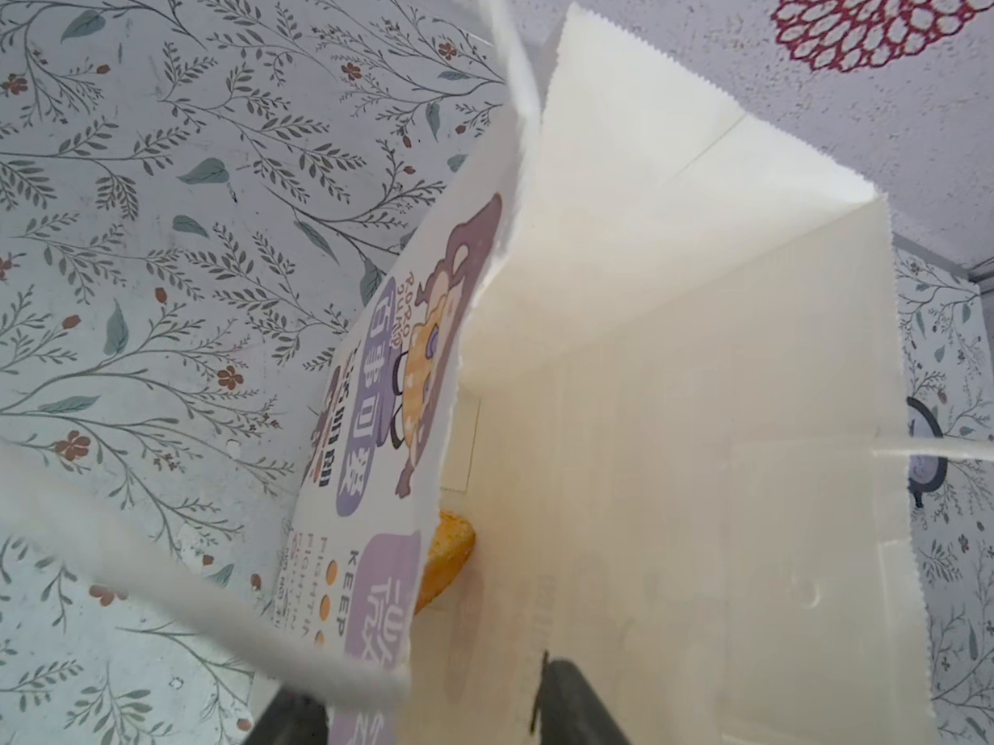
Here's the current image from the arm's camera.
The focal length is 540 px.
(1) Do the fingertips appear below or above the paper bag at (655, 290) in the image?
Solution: Below.
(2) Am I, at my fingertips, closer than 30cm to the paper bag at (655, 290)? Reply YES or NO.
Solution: YES.
